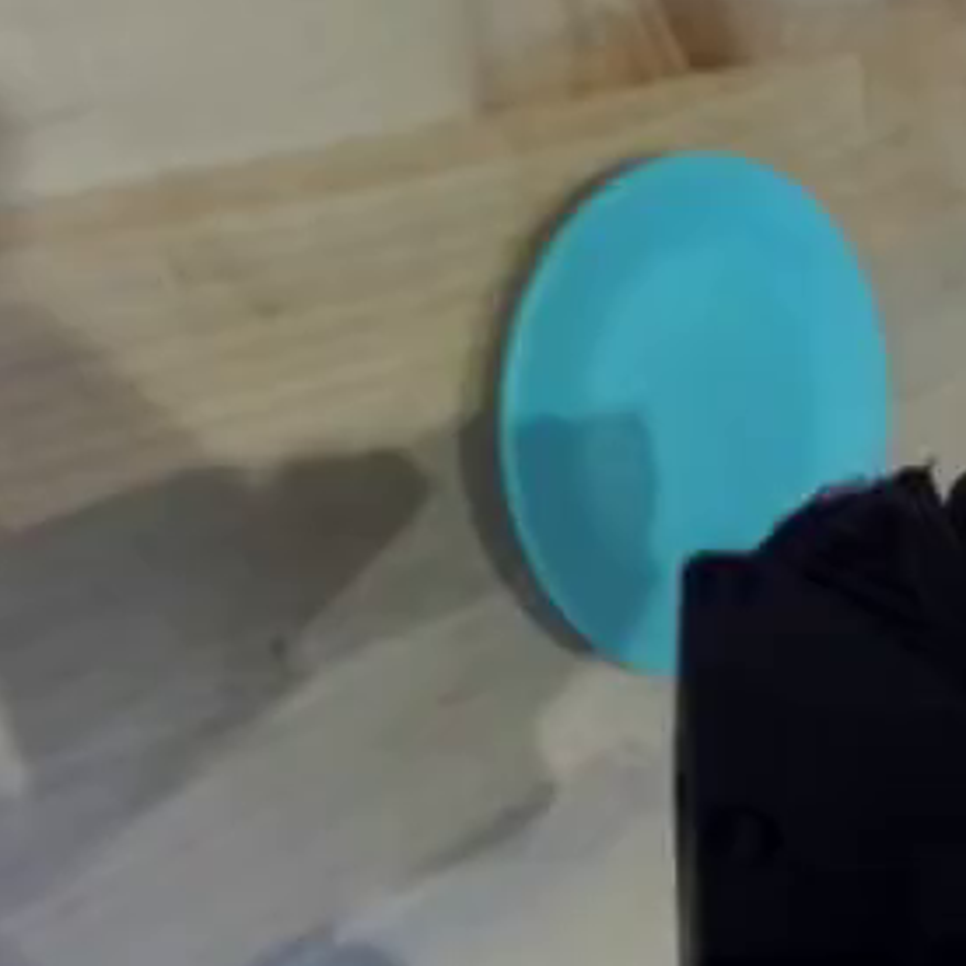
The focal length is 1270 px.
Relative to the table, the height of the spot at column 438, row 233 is 0 millimeters.
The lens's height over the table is 217 millimeters.
